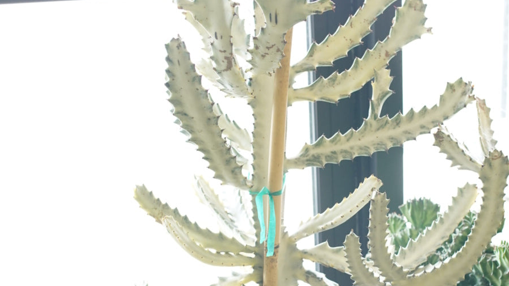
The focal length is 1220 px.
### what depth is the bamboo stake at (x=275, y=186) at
It's roughly 5.0 ft from the lens.

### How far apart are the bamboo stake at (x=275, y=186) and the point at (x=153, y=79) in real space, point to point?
It's about 1.2 ft.

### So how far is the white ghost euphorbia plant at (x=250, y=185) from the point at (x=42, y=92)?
1.4 ft or so.

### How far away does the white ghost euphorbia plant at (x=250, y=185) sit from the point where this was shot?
The camera is 5.0 ft from the white ghost euphorbia plant at (x=250, y=185).

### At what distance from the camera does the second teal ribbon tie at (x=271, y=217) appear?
It's roughly 5.1 ft from the lens.

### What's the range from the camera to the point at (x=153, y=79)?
About 6.0 ft.

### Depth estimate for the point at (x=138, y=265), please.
The depth is 6.2 ft.

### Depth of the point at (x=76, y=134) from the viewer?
The depth is 5.9 ft.

